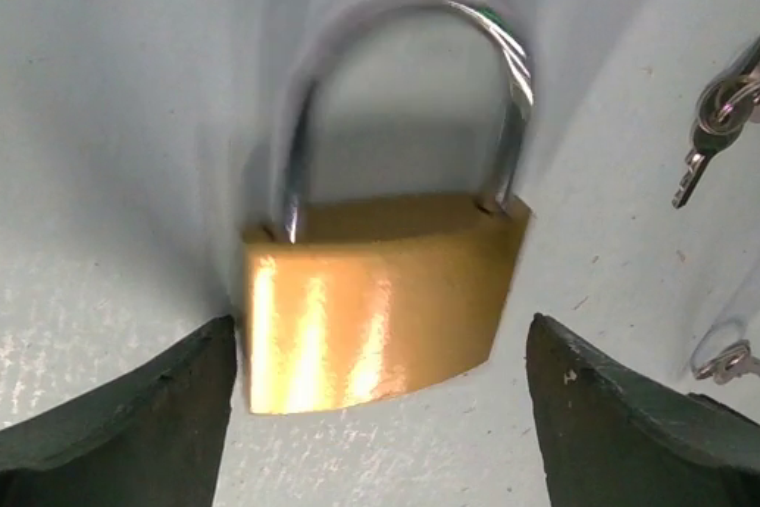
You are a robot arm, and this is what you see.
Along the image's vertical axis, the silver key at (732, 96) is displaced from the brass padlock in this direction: up.
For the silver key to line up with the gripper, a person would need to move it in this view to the left.
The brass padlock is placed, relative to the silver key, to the left in this shot.
